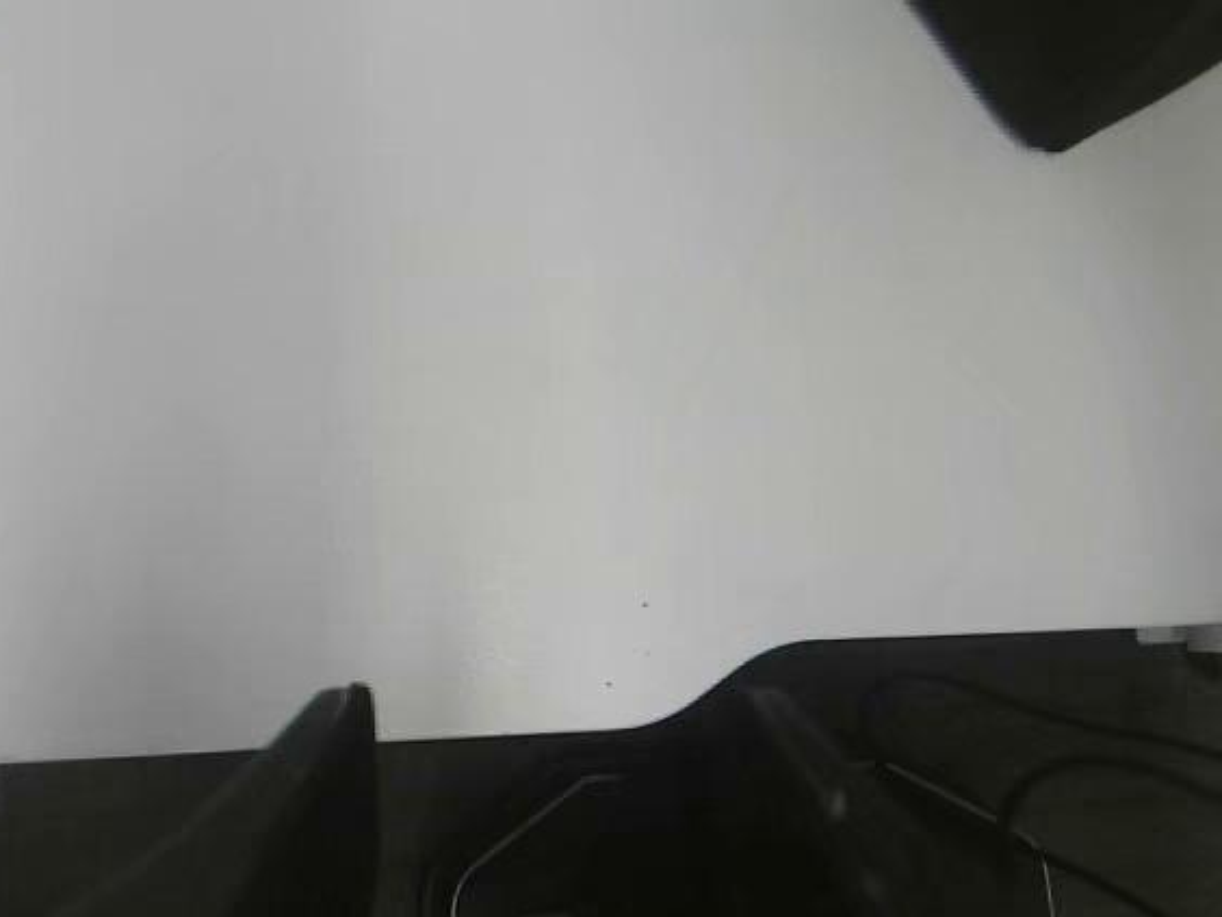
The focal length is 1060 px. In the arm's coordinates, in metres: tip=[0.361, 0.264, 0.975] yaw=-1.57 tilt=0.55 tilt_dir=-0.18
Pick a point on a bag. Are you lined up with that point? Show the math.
Bag: at (1073, 63)
Where the gripper would land: (461, 707)
Error right in the image ≈ 0.184 m
Error up in the image ≈ 0.199 m
Image right, in the arm's axes = (cos(yaw), sin(yaw)) = (cos(-1.57), sin(-1.57)) = (0.001, -1.000)
Image up, in the arm's axes = (-sin(yaw), cos(yaw)) = (1.000, 0.001)
Move = error right * image right + error up * image up = 0.184 * (0.001, -1.000) + 0.199 * (1.000, 0.001) = (0.199, -0.184) m
Target = tip + move = (0.361, 0.264) + (0.199, -0.184) = (0.560, 0.080) m
Length of the move = sqrt(0.199^2 + (-0.184)^2) = 0.271 m
Lined up (within 0.02 m)? 0.271 >= 0.02, so no
